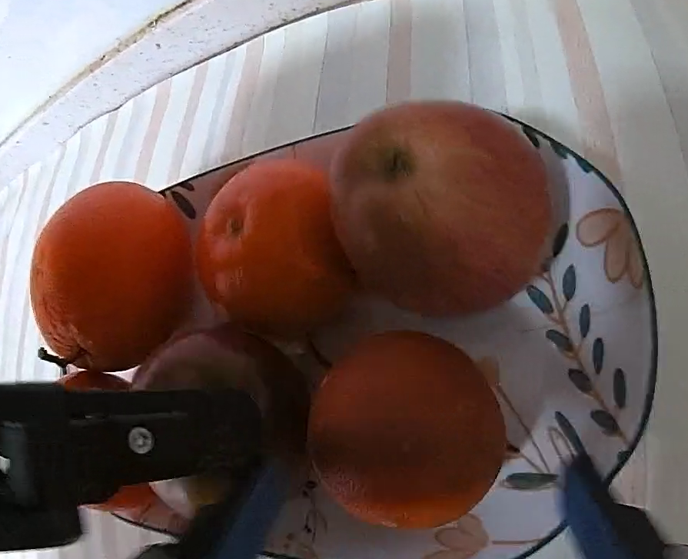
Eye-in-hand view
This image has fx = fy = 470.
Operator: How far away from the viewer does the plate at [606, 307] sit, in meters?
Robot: 0.127 meters
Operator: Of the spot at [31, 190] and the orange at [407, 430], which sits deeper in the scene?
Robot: the spot at [31, 190]
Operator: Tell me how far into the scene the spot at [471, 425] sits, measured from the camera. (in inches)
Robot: 4.4 inches
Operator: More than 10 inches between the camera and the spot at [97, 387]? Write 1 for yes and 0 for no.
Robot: 0
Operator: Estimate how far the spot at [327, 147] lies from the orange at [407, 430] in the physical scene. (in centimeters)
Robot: 11.6 centimeters
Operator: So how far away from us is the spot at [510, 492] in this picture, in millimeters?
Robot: 129 millimeters
